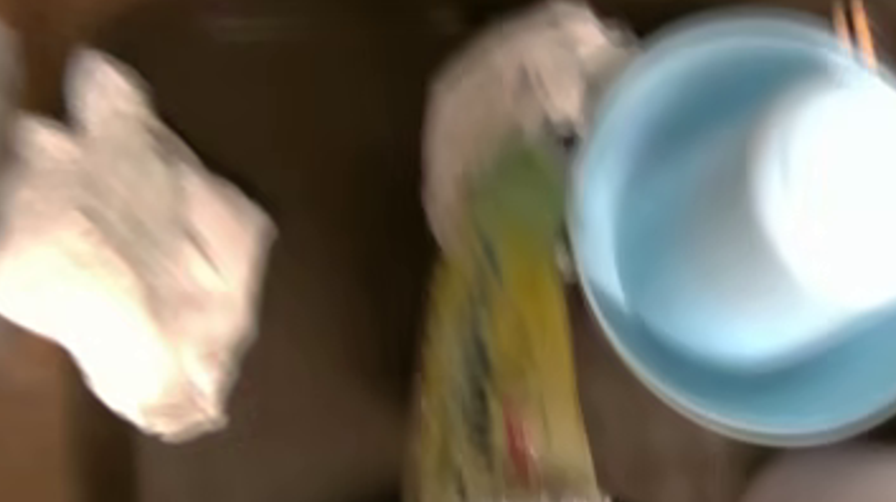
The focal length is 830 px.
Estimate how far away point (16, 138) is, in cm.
23.1
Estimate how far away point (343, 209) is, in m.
0.262
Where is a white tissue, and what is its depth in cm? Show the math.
Position in the image: (123, 264)
Opposite edges: (15, 151), (244, 344)
Size in the image = √((244 − 15)² + (344 − 151)²) = 299 px
Physical size ≈ 8.0 cm
Depth = focal length × physical size / size in the image = 830 × 8.0 / 299 = 22.2 cm
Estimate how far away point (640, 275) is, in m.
0.248
